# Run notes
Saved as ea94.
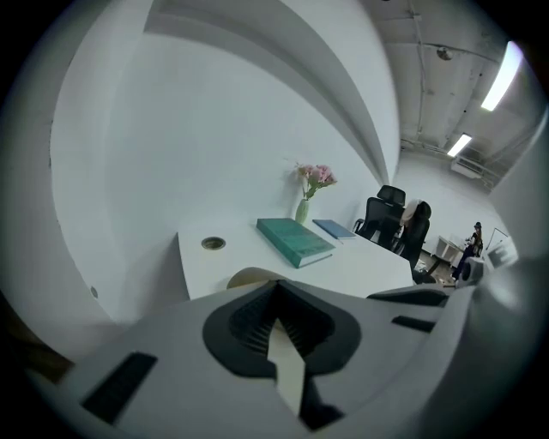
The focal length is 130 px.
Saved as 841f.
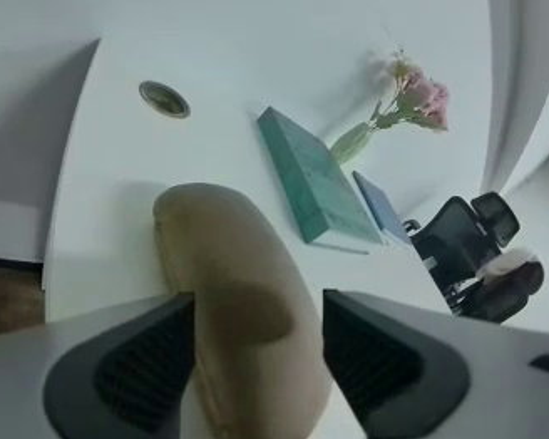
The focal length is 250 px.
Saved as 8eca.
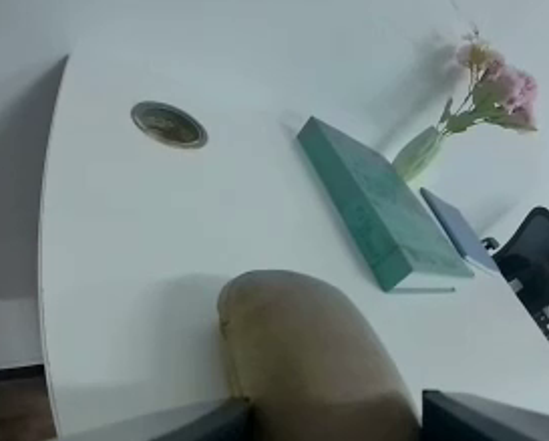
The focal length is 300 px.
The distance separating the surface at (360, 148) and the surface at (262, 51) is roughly one hundred eighty-six millimetres.
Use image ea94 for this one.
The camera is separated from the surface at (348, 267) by three hundred fifty-seven millimetres.
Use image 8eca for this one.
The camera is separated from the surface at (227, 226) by two hundred seven millimetres.
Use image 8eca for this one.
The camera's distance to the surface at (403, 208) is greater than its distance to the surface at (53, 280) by two hundred fifteen millimetres.
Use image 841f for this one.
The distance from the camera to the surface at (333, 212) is three hundred ten millimetres.
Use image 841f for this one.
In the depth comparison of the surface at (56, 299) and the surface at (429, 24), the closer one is the surface at (56, 299).
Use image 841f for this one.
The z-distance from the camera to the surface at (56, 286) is one hundred three millimetres.
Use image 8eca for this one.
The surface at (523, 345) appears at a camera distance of three hundred sixty-three millimetres.
